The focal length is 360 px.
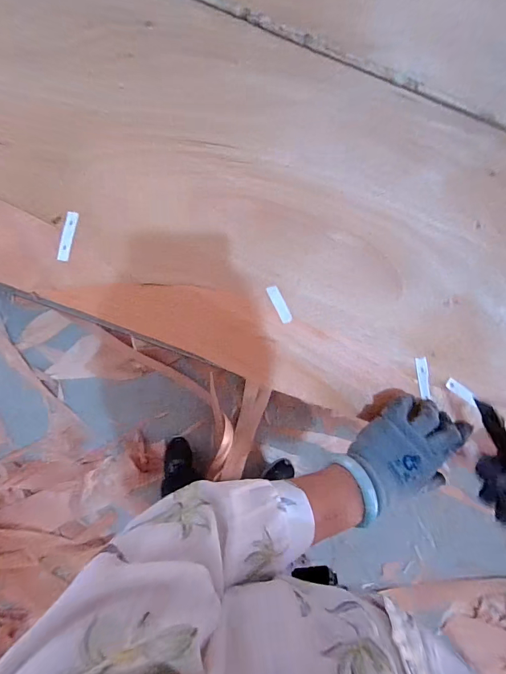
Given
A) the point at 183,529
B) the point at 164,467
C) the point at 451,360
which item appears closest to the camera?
the point at 183,529

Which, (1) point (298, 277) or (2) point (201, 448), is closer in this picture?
(1) point (298, 277)

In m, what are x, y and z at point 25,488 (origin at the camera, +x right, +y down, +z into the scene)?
(-0.730, 0.487, 1.143)

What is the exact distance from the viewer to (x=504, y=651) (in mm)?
1098

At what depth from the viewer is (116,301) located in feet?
1.38

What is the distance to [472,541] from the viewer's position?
111.7 centimetres

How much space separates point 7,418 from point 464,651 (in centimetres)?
166.1

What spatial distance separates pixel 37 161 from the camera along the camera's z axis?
0.45 m

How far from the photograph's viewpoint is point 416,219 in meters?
0.45

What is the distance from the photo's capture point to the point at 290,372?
1.390 feet

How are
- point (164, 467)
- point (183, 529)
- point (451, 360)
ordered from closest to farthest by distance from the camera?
point (183, 529), point (451, 360), point (164, 467)

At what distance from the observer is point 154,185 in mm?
450

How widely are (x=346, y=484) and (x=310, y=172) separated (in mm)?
367

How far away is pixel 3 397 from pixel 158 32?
1.18 metres

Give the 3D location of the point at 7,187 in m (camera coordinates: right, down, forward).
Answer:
(-0.307, -0.188, 0.447)

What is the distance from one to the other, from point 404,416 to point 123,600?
310mm

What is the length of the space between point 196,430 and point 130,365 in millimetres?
311

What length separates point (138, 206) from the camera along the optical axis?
45.0 cm

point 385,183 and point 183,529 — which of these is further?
point 385,183

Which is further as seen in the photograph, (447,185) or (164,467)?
(164,467)

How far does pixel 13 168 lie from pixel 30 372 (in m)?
0.93

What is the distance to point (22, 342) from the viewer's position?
3.935 ft

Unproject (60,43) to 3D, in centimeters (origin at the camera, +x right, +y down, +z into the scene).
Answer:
(-25.7, -39.2, 47.6)
